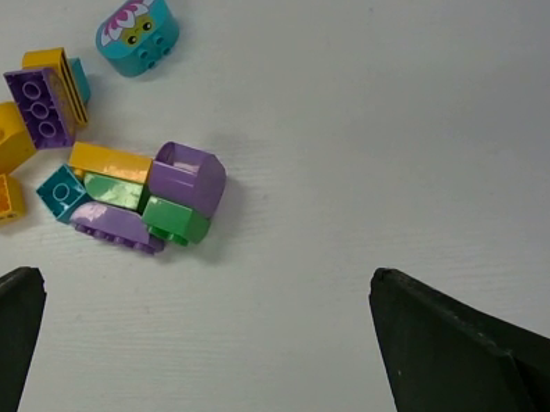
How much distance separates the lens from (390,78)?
15.71 inches

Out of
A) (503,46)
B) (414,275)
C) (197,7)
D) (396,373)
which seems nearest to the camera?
(396,373)

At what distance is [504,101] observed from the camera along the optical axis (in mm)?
385

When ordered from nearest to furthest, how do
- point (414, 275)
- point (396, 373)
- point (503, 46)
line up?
point (396, 373), point (414, 275), point (503, 46)

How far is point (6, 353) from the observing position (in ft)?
0.39

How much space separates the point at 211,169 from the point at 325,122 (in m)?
0.09

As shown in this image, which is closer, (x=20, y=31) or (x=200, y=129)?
(x=200, y=129)

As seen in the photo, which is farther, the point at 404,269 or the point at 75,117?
the point at 75,117

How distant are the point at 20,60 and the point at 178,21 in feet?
0.47

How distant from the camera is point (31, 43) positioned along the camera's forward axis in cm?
44.7

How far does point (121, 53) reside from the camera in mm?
398

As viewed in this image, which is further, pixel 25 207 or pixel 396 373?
pixel 25 207

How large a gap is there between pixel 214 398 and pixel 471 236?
0.648 ft

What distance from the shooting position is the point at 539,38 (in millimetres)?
392

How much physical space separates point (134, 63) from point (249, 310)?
0.20 m

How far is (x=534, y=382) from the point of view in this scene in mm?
79

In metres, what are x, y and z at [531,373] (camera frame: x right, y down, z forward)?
(0.035, 0.023, 0.081)

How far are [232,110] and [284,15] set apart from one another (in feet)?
0.28

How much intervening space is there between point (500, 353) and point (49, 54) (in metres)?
0.38

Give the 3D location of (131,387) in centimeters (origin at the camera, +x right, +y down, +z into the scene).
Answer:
(-10.0, 12.6, 37.0)

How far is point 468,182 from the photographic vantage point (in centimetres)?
37.6

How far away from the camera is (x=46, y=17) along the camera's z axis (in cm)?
45.1

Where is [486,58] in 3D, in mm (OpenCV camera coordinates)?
(144, -101, 394)
